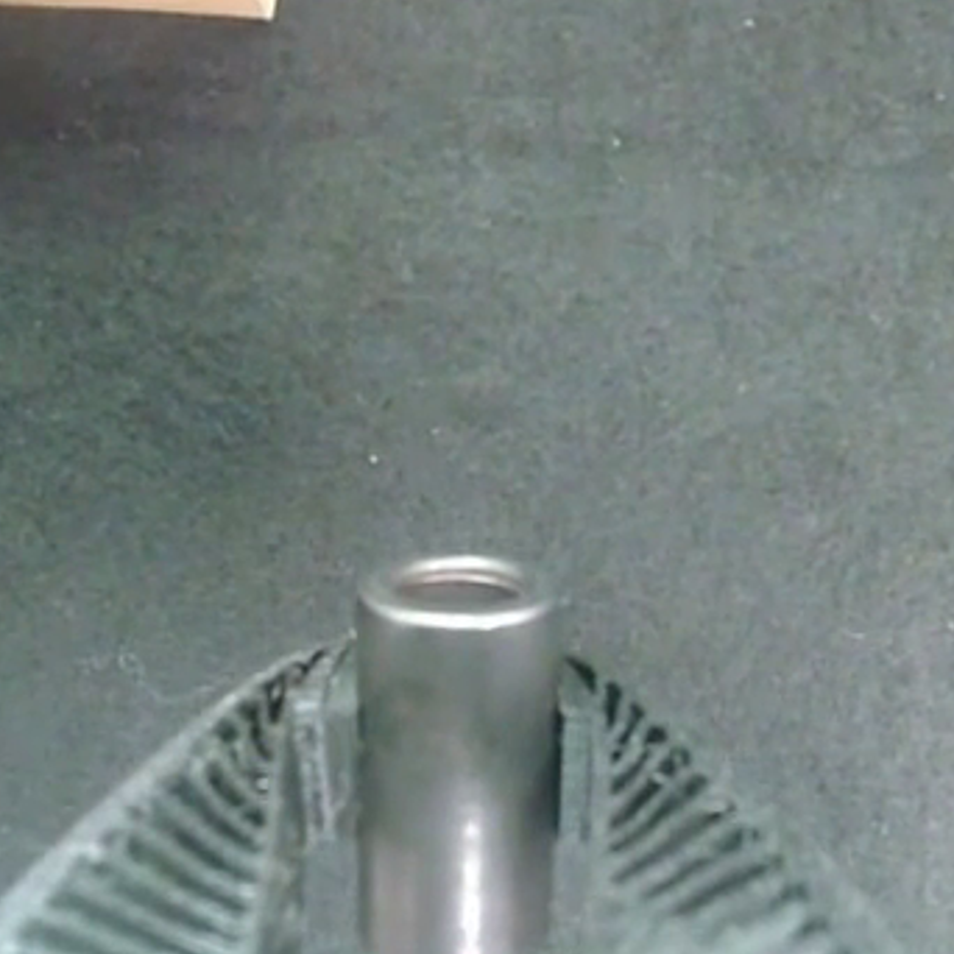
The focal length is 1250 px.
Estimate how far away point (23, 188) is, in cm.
20.2
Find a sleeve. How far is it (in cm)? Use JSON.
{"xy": [456, 746], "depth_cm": 11.6}
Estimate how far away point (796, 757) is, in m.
0.198
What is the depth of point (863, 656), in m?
0.198
